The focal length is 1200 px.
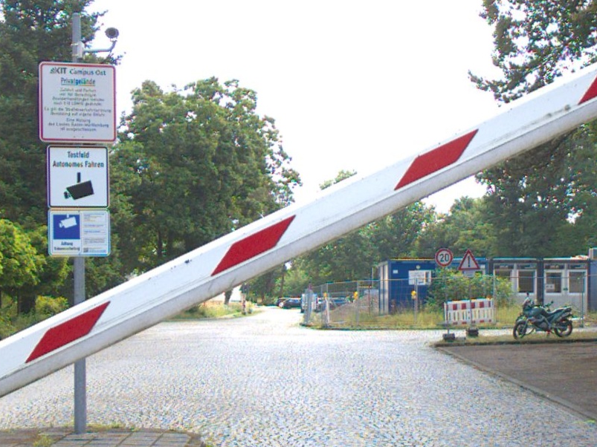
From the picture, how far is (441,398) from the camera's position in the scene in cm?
1903

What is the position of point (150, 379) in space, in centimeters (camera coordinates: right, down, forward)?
(-266, 268, 2154)

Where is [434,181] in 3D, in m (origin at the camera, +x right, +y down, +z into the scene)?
(0.34, -0.10, 2.97)

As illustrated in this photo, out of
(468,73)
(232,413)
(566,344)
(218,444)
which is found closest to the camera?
(218,444)

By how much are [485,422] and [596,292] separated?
46295 mm

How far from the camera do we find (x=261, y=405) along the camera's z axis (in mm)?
16941

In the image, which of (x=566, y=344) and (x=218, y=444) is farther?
(x=566, y=344)

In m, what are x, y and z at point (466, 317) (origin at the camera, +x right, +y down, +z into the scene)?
(7.04, 3.77, 50.11)

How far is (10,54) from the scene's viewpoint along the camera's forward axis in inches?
2049

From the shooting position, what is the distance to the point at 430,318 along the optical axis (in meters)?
53.2

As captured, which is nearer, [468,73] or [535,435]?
[535,435]

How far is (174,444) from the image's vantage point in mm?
11080

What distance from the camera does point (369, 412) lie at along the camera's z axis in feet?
53.7

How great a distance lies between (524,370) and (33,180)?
32.7 meters

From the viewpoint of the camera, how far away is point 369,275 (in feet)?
215

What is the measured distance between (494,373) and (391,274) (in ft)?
105

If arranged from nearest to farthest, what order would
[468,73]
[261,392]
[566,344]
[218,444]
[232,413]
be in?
[218,444] < [232,413] < [261,392] < [566,344] < [468,73]

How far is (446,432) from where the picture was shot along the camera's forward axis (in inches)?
563

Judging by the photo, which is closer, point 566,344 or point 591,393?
point 591,393

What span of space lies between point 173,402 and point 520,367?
12.4 metres

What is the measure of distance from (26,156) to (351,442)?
40.9m

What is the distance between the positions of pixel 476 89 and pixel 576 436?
32602mm

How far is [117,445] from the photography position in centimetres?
1092
